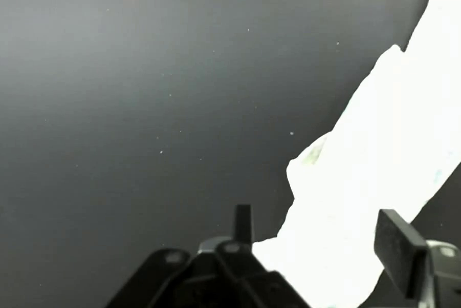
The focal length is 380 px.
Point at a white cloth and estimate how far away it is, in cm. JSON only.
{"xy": [437, 88], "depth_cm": 26.1}
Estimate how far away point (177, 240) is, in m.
0.37
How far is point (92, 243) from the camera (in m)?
0.40
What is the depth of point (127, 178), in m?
0.37
